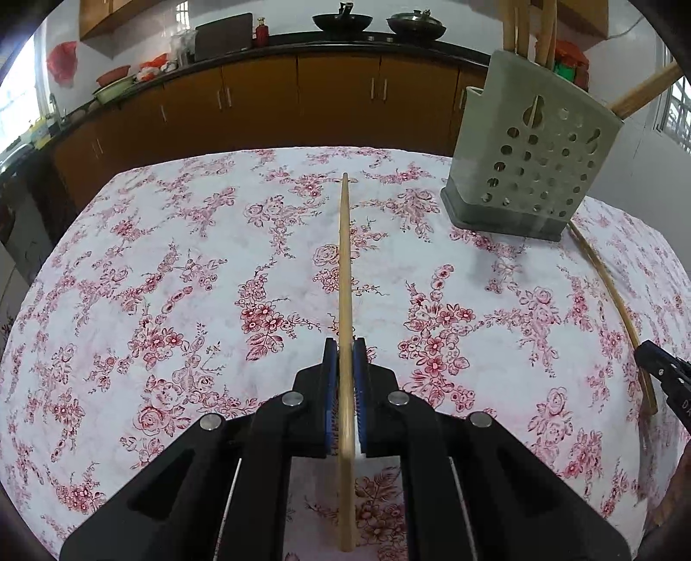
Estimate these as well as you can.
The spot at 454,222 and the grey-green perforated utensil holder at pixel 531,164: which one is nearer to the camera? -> The grey-green perforated utensil holder at pixel 531,164, it seems.
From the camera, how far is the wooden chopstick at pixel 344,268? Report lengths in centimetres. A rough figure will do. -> About 16 cm from the camera.
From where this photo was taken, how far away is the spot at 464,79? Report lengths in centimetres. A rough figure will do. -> About 92 cm.
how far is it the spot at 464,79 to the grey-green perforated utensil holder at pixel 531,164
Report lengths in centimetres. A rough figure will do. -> Around 127 cm.
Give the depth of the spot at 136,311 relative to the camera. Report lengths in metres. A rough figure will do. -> The depth is 0.14 m.
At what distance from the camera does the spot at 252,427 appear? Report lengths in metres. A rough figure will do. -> About 0.06 m from the camera.
